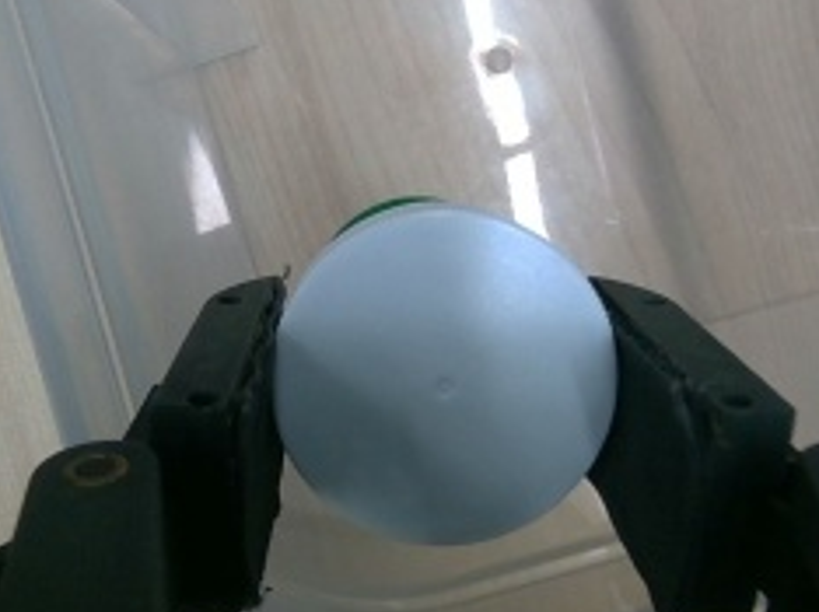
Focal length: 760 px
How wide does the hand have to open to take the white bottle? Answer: About 3.9 cm.
